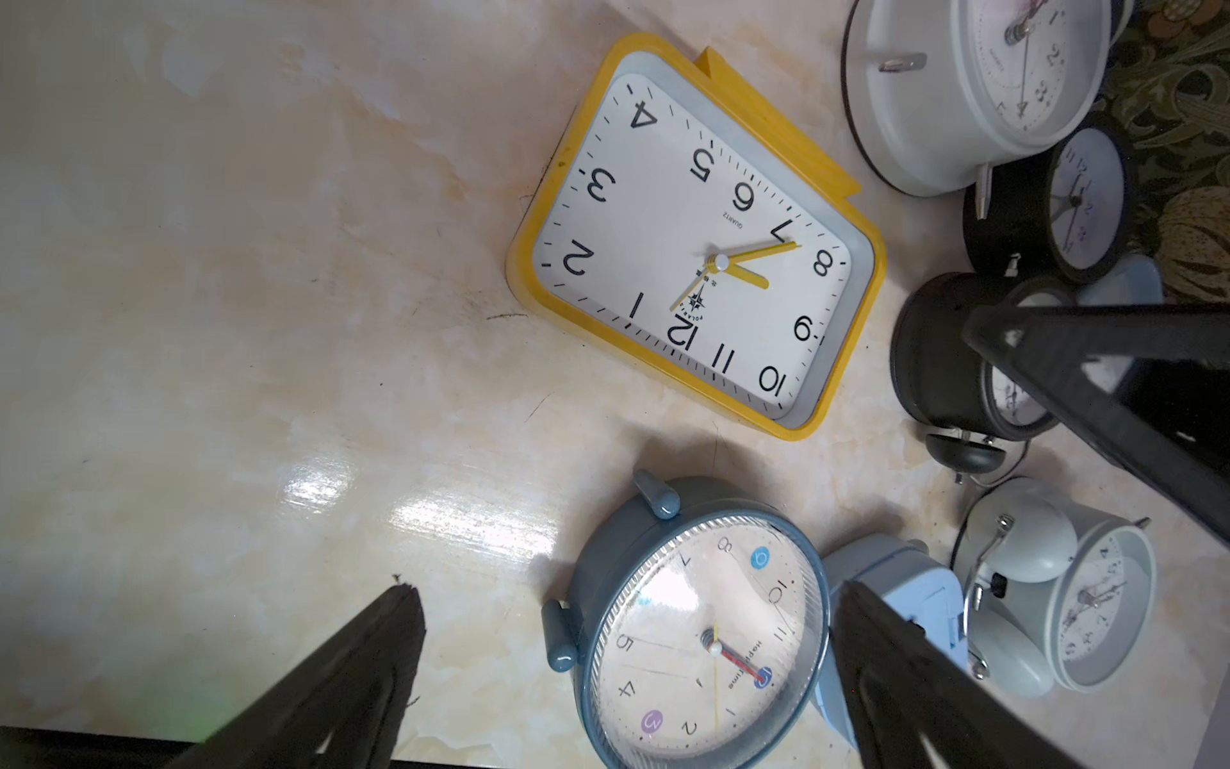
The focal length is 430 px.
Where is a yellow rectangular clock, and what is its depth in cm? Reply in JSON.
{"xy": [694, 247], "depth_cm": 19.2}
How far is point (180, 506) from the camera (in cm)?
15.1
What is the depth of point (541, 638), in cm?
19.8
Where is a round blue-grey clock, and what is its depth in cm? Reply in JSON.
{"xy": [689, 628], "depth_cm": 18.8}
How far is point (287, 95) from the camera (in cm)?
15.0
